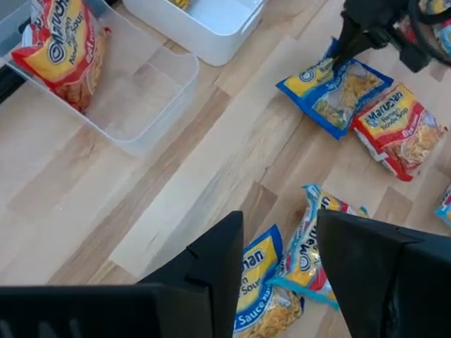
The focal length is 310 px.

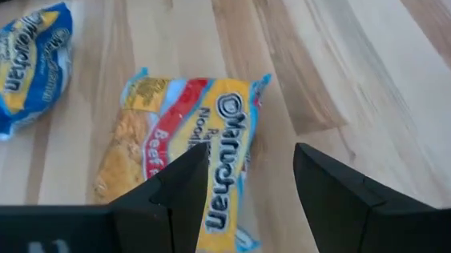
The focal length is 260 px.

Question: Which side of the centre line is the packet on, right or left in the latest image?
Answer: Left.

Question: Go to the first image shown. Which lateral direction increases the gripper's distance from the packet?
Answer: Left.

